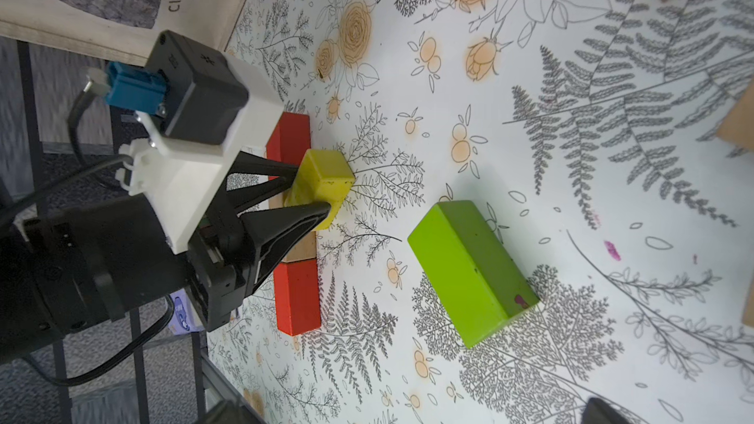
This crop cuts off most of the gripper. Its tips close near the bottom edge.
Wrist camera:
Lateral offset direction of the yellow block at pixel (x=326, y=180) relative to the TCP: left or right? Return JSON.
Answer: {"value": "left"}
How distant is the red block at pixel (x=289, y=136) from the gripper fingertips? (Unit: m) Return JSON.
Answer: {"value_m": 0.252}
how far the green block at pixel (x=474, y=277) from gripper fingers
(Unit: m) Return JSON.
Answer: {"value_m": 0.075}
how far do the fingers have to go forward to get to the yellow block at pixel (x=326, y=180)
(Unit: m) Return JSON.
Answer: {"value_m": 0.176}
